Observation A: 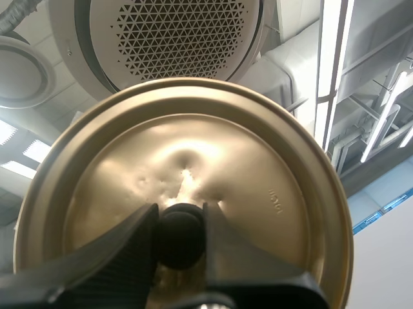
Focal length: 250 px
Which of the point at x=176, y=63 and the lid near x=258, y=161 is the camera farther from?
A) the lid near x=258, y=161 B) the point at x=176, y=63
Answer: B
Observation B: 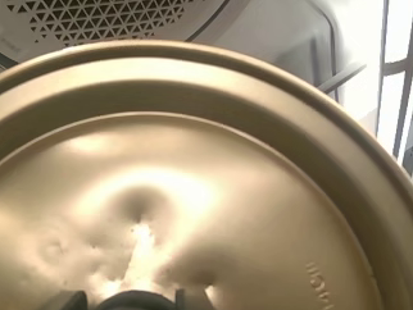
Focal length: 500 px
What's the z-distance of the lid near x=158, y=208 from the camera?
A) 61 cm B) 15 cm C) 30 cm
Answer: B
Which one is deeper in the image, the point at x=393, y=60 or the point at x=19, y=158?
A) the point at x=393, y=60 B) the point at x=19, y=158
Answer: A
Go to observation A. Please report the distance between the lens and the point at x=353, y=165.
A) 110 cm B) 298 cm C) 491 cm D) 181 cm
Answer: C
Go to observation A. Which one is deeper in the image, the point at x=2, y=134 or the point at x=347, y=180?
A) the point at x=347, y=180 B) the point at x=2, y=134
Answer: A
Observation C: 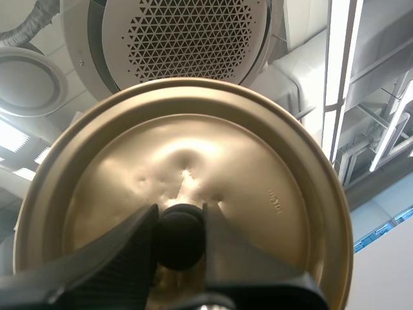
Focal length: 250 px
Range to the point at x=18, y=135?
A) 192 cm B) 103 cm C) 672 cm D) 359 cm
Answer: B
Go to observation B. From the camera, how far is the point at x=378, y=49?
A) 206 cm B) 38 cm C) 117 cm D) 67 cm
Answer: A
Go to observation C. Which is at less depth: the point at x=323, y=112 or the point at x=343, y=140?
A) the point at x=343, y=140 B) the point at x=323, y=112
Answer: B
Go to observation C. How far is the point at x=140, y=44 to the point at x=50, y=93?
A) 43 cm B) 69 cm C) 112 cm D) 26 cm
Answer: A
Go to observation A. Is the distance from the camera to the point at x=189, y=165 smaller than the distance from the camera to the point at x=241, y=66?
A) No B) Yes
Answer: B
